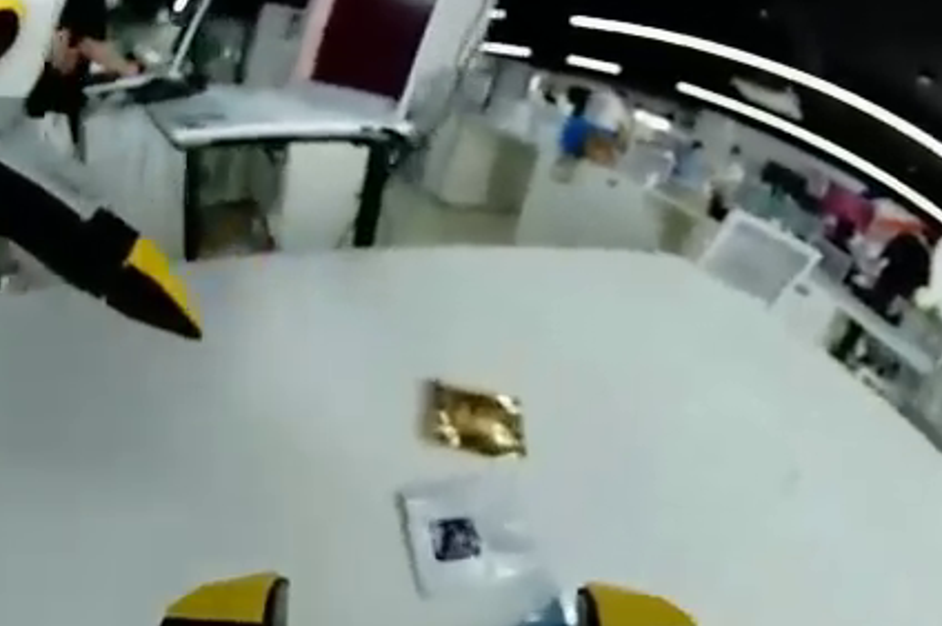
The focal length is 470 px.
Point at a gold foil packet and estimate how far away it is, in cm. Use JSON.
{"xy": [476, 422], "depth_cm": 28.5}
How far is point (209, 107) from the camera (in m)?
0.447
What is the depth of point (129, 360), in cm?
26.1
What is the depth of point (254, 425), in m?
0.244
